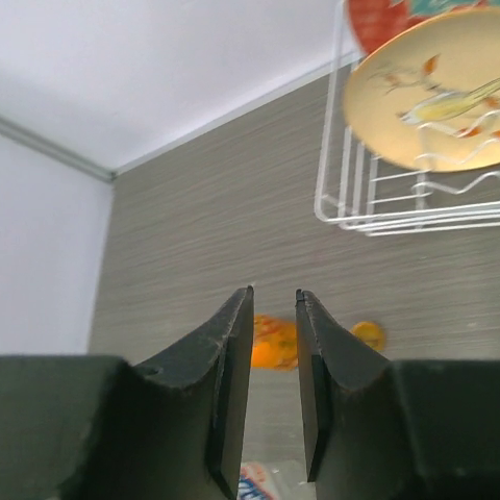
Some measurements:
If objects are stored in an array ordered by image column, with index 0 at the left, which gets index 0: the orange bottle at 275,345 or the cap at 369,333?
the orange bottle
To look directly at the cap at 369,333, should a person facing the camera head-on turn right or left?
left
